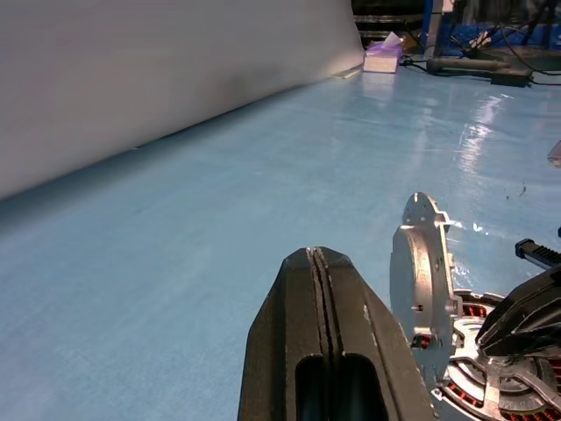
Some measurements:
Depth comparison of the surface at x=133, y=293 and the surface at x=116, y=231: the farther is the surface at x=116, y=231.
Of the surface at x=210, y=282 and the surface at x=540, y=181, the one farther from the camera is the surface at x=540, y=181.
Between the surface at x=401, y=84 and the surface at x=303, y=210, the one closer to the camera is the surface at x=303, y=210.
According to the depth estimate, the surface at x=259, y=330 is 7 centimeters from the camera.
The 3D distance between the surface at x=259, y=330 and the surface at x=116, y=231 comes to 35 centimeters.
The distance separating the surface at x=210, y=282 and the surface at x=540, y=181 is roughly 44 centimeters.
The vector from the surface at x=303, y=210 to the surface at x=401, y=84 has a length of 59 centimeters.
